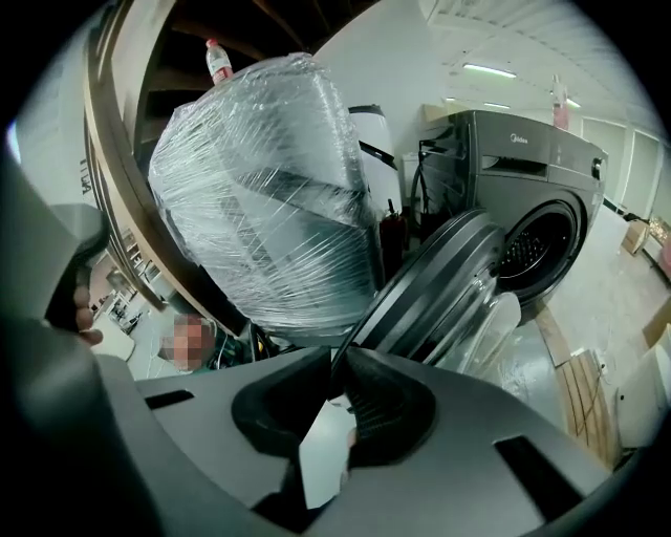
The photo places point (225, 249) at a depth of 41.5 centimetres.
Point (197, 195) is at a depth of 30.8 centimetres.
Point (328, 197) lies at roughly 35.5 centimetres from the camera.
Seen from the camera, point (315, 277) lies at a depth of 46.2 centimetres.
